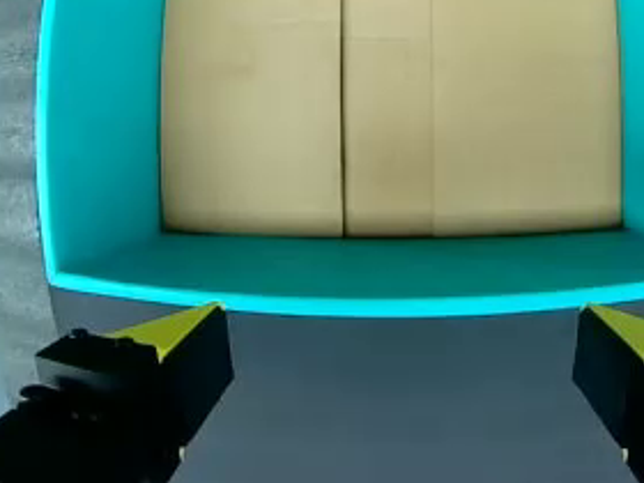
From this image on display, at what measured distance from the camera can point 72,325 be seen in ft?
1.38

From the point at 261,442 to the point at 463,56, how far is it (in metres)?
0.36

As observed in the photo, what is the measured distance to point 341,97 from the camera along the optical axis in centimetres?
32.8

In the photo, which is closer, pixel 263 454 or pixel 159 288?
pixel 159 288

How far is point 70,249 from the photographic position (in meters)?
0.26

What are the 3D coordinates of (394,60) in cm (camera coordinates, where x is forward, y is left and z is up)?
(31.7, -4.9, 12.4)

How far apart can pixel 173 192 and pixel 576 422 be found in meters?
0.38

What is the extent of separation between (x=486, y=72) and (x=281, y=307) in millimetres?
214

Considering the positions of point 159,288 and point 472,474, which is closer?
point 159,288

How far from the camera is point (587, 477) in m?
0.38

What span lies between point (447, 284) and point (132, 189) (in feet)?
0.73

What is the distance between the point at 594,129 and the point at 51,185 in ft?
1.17

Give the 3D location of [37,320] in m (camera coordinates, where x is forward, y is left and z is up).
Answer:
(0.430, 0.287, -0.095)

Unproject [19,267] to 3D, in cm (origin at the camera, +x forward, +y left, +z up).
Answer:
(42.0, 30.3, -4.4)

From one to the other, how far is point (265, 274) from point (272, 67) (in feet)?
0.51

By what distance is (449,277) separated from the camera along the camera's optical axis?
24.8 cm

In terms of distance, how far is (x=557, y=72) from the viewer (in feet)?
0.98

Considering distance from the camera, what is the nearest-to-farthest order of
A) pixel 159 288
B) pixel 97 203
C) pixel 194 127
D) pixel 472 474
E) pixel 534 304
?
pixel 534 304 → pixel 159 288 → pixel 97 203 → pixel 194 127 → pixel 472 474

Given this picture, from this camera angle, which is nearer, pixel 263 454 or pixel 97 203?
pixel 97 203

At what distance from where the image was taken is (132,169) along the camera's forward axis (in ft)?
1.06

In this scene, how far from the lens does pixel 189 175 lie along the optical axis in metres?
0.36

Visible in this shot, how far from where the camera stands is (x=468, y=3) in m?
0.30

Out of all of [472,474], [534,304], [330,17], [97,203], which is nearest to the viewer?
[534,304]
